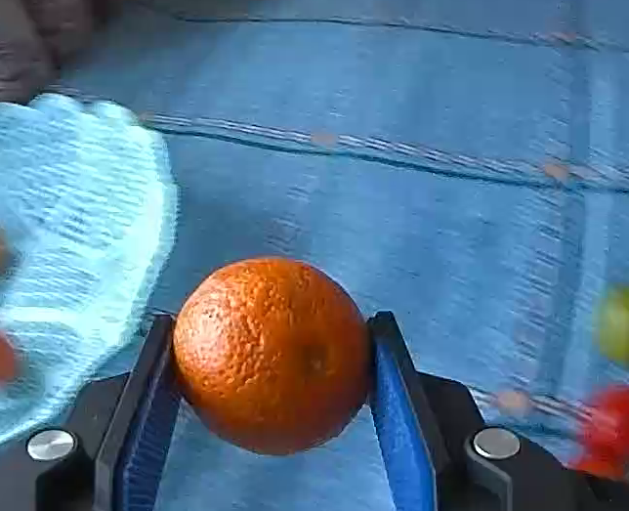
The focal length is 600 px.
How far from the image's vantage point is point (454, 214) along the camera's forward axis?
0.285 metres

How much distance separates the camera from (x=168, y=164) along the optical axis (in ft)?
1.110

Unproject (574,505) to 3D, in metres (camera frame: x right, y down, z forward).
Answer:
(0.034, 0.034, 0.069)

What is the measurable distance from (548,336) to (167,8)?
0.390 meters

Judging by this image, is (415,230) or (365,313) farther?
(415,230)

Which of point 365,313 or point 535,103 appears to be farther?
point 535,103

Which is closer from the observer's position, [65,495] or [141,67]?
[65,495]

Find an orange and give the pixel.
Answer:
[272,356]

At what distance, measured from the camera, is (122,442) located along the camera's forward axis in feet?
0.272

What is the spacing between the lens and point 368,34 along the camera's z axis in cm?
38.9

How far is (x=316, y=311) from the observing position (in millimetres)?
109

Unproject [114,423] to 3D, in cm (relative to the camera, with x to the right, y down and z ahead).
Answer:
(-3.0, 2.6, 8.6)

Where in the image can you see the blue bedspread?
(524, 139)

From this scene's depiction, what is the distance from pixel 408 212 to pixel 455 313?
6.1 centimetres

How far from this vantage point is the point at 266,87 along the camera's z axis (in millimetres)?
370

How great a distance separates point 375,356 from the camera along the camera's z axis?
0.375ft

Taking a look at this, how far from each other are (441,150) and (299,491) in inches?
7.41

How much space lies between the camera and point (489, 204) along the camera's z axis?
28.6 cm

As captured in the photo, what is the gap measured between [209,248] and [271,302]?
0.193 m
